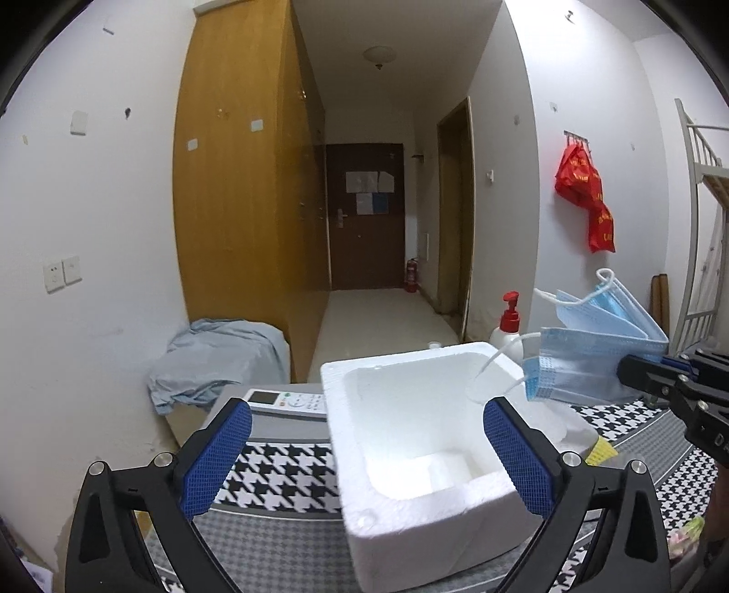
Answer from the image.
The papers at pixel <367, 189> and the bunched masks at pixel <592, 361>: which of them is farther from the lens? Use a full sentence. In terms of distance to the camera, between the papers at pixel <367, 189> and the bunched masks at pixel <592, 361> the larger belongs to the papers.
Identify the one closer to the camera: the remote at pixel <292, 402> or pixel <486, 395>. Use a full sentence. Between the remote at pixel <292, 402> and pixel <486, 395>, the lens is nearest to pixel <486, 395>.
Tell me the distance from the viewpoint to pixel <470, 153>. Use a full sentence. The distance between the lens and pixel <470, 153> is 174.9 centimetres.
From this vantage point, how far off is pixel <169, 140>? Use a full sentence. Relative to the camera, pixel <169, 140> sits at a depth of 93.4 centimetres.
What is the distance between the camera and pixel <279, 479>? Use a full sentence. From the lens, pixel <279, 479> is about 29.4 centimetres away.
Work out whether pixel <329, 137> or pixel <515, 416> is the more distant one. Use a full sentence. Seen from the camera, of pixel <329, 137> and pixel <515, 416> the further one is pixel <329, 137>.
Quick one: depth of pixel <453, 403>? Use a full sentence. The estimated depth of pixel <453, 403> from the camera is 27.9 centimetres.
What is the direct line distance between pixel <486, 395> and the bunched masks at pixel <592, 361>? Use a full sentence. The actual distance between pixel <486, 395> and the bunched masks at pixel <592, 361> is close to 13.5 centimetres.
